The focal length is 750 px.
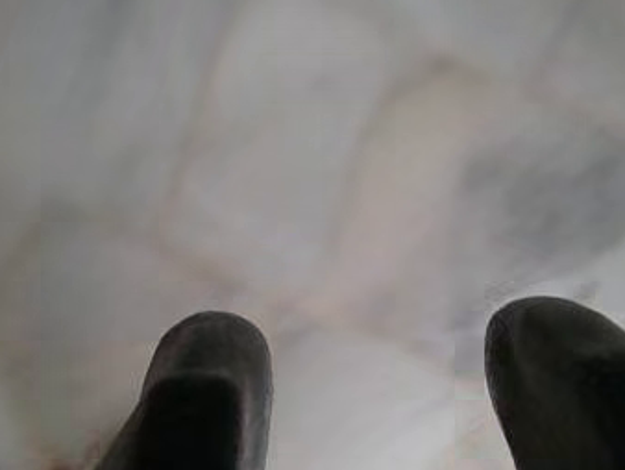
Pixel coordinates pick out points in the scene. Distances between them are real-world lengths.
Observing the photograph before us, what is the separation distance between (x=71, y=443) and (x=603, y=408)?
60.2cm

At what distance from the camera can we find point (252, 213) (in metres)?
0.641

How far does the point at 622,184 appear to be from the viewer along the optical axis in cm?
65.7

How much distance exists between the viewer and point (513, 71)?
0.674 meters

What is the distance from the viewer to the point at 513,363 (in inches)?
3.70

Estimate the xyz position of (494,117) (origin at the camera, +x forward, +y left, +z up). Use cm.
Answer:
(66.2, -15.6, 10.0)

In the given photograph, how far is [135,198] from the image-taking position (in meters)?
0.648

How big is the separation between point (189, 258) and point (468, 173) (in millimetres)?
250

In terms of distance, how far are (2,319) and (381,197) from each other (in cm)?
34.7

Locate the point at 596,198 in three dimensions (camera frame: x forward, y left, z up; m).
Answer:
(0.652, -0.242, 0.030)

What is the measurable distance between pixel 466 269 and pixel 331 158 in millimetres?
149

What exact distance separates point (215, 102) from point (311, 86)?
0.085 meters

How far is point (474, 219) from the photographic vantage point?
645 mm

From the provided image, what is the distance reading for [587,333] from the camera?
86 mm

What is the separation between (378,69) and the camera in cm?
66.6

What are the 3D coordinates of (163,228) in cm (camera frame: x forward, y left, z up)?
(64.0, 12.9, 0.5)

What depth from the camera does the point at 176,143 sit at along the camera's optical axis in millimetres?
655

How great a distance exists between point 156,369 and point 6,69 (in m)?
0.754
